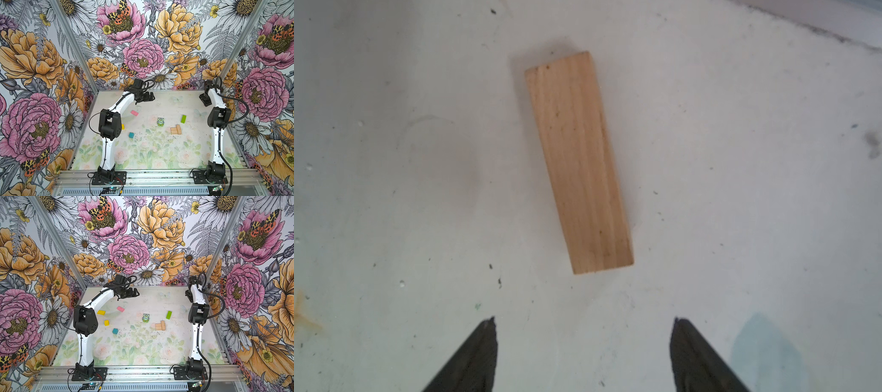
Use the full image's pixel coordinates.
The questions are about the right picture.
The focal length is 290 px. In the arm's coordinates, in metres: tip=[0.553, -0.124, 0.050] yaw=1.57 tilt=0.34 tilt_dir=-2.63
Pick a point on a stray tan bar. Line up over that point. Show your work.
Stray tan bar: at (579, 163)
Going straight down, the gripper lands at: (594, 279)
Error right in the image ≈ -0.004 m
Error up in the image ≈ 0.051 m
Image right, in the arm's axes = (cos(yaw), sin(yaw)) = (cos(1.57), sin(1.57)) = (0.001, 1.000)
Image up, in the arm's axes = (-sin(yaw), cos(yaw)) = (-1.000, 0.001)
Move = error right * image right + error up * image up = -0.004 * (0.001, 1.000) + 0.051 * (-1.000, 0.001) = (-0.051, -0.004) m
Goal = tip + move = (0.553, -0.124) + (-0.051, -0.004) = (0.502, -0.128) m
Length of the move = sqrt((-0.051)^2 + (-0.004)^2) = 0.051 m
Lined up to begin with (within 0.02 m)? 0.051 >= 0.02, so no
